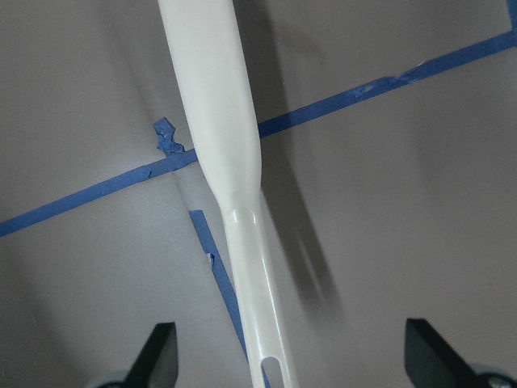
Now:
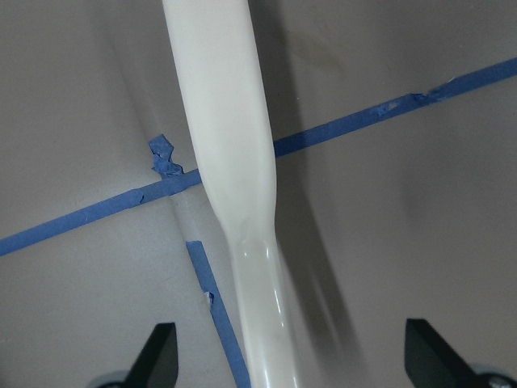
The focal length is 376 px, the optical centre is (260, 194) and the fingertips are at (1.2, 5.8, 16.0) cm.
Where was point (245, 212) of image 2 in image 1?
[235, 186]
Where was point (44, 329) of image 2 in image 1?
[72, 285]
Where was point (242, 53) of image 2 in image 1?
[229, 50]
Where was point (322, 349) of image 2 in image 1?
[308, 301]
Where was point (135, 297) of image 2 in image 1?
[147, 258]
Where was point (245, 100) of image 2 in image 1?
[232, 92]
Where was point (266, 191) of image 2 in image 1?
[252, 168]
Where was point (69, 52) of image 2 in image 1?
[80, 45]
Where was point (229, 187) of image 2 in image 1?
[220, 166]
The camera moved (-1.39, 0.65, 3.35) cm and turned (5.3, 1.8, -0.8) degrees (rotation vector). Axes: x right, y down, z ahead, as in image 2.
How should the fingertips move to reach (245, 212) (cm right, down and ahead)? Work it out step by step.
Same point in image 1: (235, 186)
Lens distortion: small
Corrected for the turn = (235, 186) rotated by (-5.3, -1.8, 0.8) degrees = (223, 220)
Disparity in x = 223 - 245 = -22 px
Pixels from centre = 223 - 260 = -37 px
Depth = (focal length · move right - pixels from centre · move ahead) / disparity = (376 · (-1.39) - (-37) · 3.35) / (-22) = (-522.64 - (-123.95)) / (-22) = -398.69 / (-22) = 18.1 cm
Right of the camera = (x - centre x) · depth / focal length = (245 - 260) · 18.1 / 376 = -0.7 cm
Down from the camera = (y - centre y) · depth / focal length = (212 - 194) · 18.1 / 376 = 0.9 cm
Offset = (right, down, depth) - fingertips = (-0.7, 0.9, 18.1) - (1.2, 5.8, 16.0) = (-1.9, -4.9, 2.1) cm
If I closed now, would that point be between the fingertips? no
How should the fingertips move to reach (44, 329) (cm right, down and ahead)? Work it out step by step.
Same point in image 1: (72, 285)
Lens distortion: small
Corrected for the turn = (72, 285) rotated by (-5.3, -1.8, 0.8) degrees = (50, 322)
Disparity in y = 322 - 329 = -7 px, too small to triangulate
Depth ≈ 24.2 cm
Right of the camera = (x - centre x) · depth / focal length = (44 - 260) · 24.2 / 376 = -13.9 cm
Down from the camera = (y - centre y) · depth / focal length = (329 - 194) · 24.2 / 376 = 8.7 cm
Offset = (right, down, depth) - fingertips = (-13.9, 8.7, 24.2) - (1.2, 5.8, 16.0) = (-15.1, 2.9, 8.2) cm
If I closed now, would that point be between the fingertips? no
